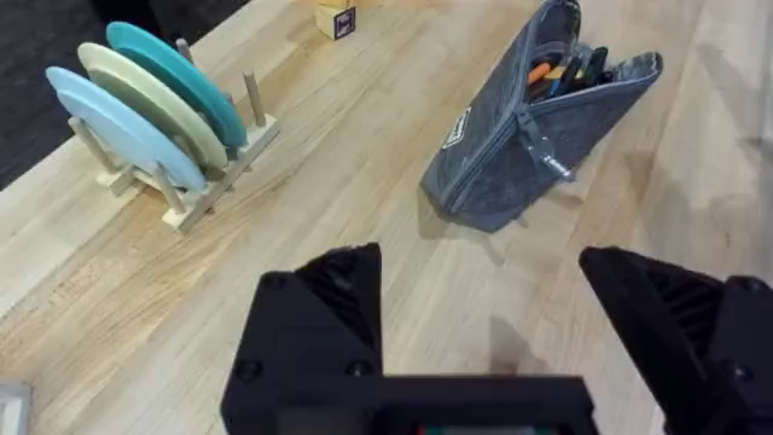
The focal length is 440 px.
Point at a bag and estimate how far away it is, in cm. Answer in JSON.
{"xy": [519, 140], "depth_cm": 31.2}
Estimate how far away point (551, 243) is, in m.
0.36
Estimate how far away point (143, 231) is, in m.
0.34
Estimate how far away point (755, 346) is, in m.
0.11
